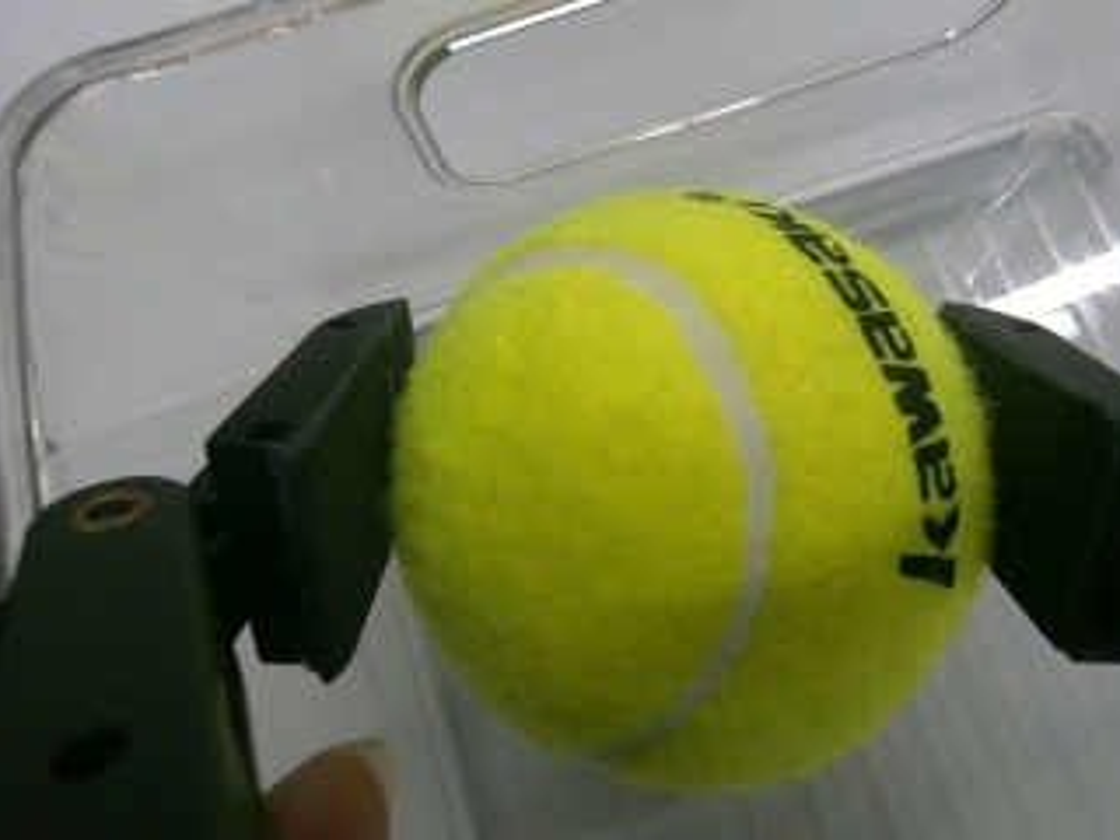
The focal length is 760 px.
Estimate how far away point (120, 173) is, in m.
0.158
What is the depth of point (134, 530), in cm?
7.0
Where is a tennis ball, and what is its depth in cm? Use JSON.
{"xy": [691, 502], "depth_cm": 7.3}
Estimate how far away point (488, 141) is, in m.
0.149
